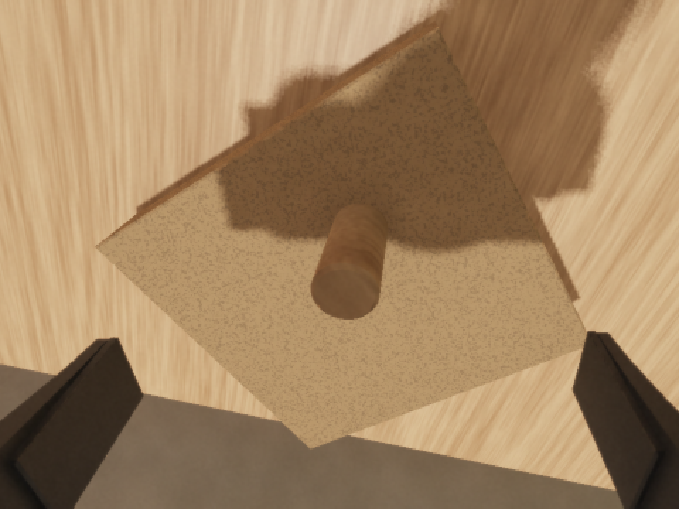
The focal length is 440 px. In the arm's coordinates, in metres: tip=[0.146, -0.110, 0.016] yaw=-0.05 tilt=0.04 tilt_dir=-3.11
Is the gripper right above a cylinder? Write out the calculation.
Cylinder: at (351, 263)
Where the gripper would land: (367, 298)
Error right in the picture ≈ -0.004 m
Error up in the picture ≈ 0.010 m
Picture right, in the arm's axes = (cos(yaw), sin(yaw)) = (cos(-0.05), sin(-0.05)) = (0.999, -0.050)
Picture up, in the arm's axes = (-sin(yaw), cos(yaw)) = (0.050, 0.999)
Move = error right · picture right + error up · picture up = -0.004 · (0.999, -0.050) + 0.010 · (0.050, 0.999) = (-0.003, 0.010) m
Target = tip + move = (0.146, -0.110) + (-0.003, 0.010) = (0.143, -0.100) m
Length of the move = √((-0.003)² + 0.010²) = 0.010 m
Lined up (within 0.02 m)? 0.010 < 0.02, so yes
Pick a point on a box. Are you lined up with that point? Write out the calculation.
Box: at (439, 265)
Where the gripper would land: (367, 298)
Error right in the picture ≈ 0.021 m
Error up in the picture ≈ -0.014 m (as if seen from straight overhead; perspective puts the point's pixel above the landing spot)
Picture right, in the arm's axes = (cos(yaw), sin(yaw)) = (cos(-0.05), sin(-0.05)) = (0.999, -0.050)
Picture up, in the arm's axes = (-sin(yaw), cos(yaw)) = (0.050, 0.999)
Move = error right · picture right + error up · picture up = 0.021 · (0.999, -0.050) + (-0.014) · (0.050, 0.999) = (0.020, -0.015) m
Target = tip + move = (0.146, -0.110) + (0.020, -0.015) = (0.166, -0.125) m
Length of the move = √(0.020² + (-0.015)²) = 0.025 m
Lined up (within 0.02 m)? 0.025 ≥ 0.02, so no
